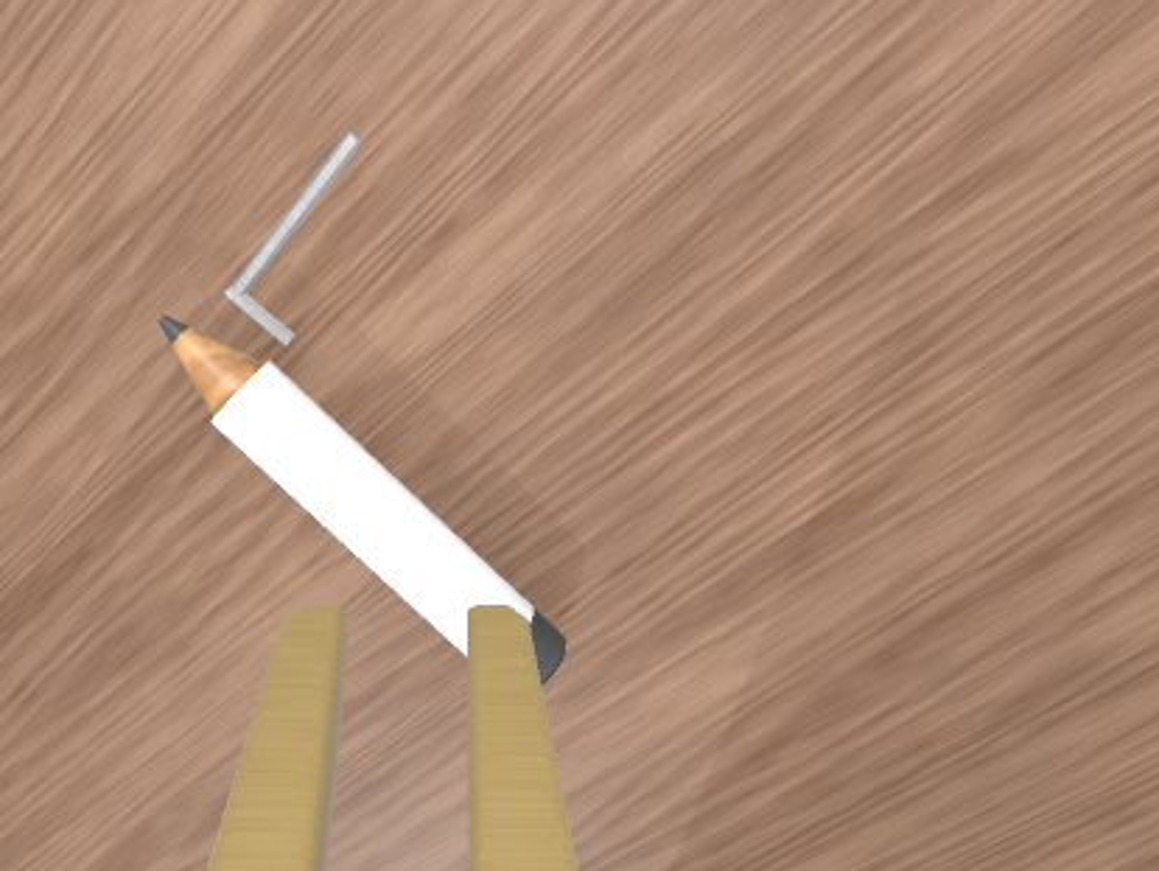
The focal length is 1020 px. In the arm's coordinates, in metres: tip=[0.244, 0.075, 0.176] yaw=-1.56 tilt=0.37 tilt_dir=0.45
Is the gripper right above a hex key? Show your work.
Hex key: at (286, 233)
Where the gripper would land: (523, 322)
Offset right in the picture ≈ -0.046 m
Offset up in the picture ≈ 0.016 m
Picture right, in the arm's axes = (cos(yaw), sin(yaw)) = (cos(-1.56), sin(-1.56)) = (0.011, -1.000)
Picture up, in the arm's axes = (-sin(yaw), cos(yaw)) = (1.000, 0.011)
Move = offset right × picture right + offset up × picture up = -0.046 × (0.011, -1.000) + 0.016 × (1.000, 0.011) = (0.015, 0.046) m
Target = tip + move = (0.244, 0.075) + (0.015, 0.046) = (0.259, 0.121) m
Length of the move = √(0.015² + 0.046²) = 0.048 m
Lined up (within 0.02 m)? 0.048 ≥ 0.02, so no
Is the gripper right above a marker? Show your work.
Marker: at (351, 491)
Where the gripper would land: (523, 322)
Offset right in the picture ≈ -0.031 m
Offset up in the picture ≈ -0.032 m
Picture right, in the arm's axes = (cos(yaw), sin(yaw)) = (cos(-1.56), sin(-1.56)) = (0.011, -1.000)
Picture up, in the arm's axes = (-sin(yaw), cos(yaw)) = (1.000, 0.011)
Move = offset right × picture right + offset up × picture up = -0.031 × (0.011, -1.000) + (-0.032) × (1.000, 0.011) = (-0.032, 0.031) m
Target = tip + move = (0.244, 0.075) + (-0.032, 0.031) = (0.212, 0.106) m
Length of the move = √((-0.032)² + 0.031²) = 0.045 m
Lined up (within 0.02 m)? 0.045 ≥ 0.02, so no
